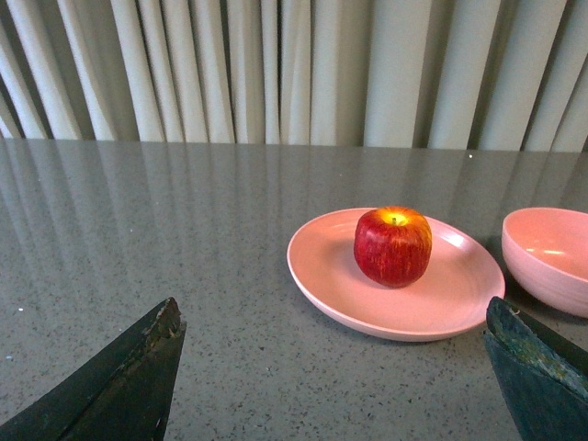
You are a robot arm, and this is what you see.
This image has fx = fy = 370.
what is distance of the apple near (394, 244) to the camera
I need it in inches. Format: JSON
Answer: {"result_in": 11.8}
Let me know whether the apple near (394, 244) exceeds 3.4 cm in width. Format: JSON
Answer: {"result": true}
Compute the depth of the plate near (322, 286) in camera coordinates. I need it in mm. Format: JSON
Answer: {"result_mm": 337}
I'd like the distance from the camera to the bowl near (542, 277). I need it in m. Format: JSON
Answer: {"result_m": 0.289}
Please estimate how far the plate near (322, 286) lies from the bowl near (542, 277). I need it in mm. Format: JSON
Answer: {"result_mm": 179}
